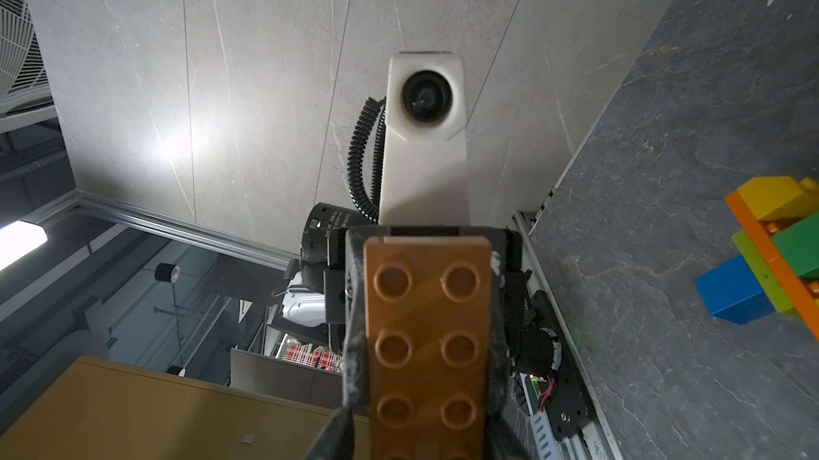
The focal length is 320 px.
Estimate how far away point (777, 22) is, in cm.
30.1
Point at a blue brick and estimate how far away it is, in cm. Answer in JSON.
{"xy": [735, 297], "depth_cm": 24.5}
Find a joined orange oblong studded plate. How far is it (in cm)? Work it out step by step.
Pixel: (419, 429)
Opposite edges: (368, 359), (486, 359)
Span in pixels = 486 - 368 = 118 px
True span ≈ 2.9 cm
Depth = focal length · true span / span in pixels = 320 · 2.9 / 118 = 7.9 cm
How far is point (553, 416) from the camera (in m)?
0.419
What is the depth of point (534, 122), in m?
0.608
